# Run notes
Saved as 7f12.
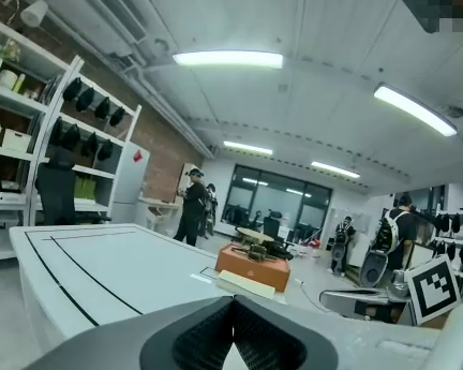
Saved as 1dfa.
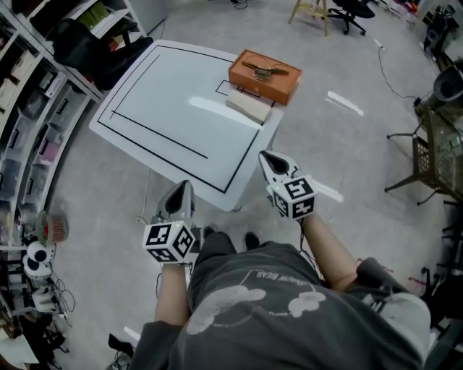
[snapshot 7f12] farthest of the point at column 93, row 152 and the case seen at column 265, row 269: the point at column 93, row 152
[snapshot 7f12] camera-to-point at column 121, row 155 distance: 1.86 m
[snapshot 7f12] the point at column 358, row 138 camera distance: 2.70 m
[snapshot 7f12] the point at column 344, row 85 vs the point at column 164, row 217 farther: the point at column 164, row 217
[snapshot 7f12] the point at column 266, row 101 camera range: 2.73 m
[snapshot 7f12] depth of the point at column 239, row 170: 5.07 m
